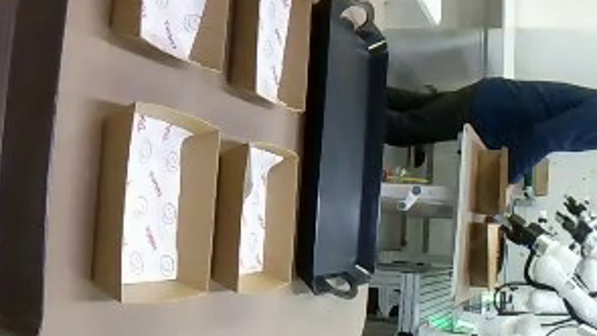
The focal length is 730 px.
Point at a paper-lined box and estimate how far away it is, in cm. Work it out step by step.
Location: (152, 252)
Opposite edges: (148, 302), (164, 108)
Span in the image = sqrt((164 - 148)^2 + (302 - 108)^2) = 195 px
Real span ≈ 15.8 cm
Depth = focal length * real span / span in the image = 730 * 15.8 / 195 = 59.1 cm
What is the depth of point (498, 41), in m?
3.937
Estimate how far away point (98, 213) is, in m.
0.524
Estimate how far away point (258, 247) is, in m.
0.800
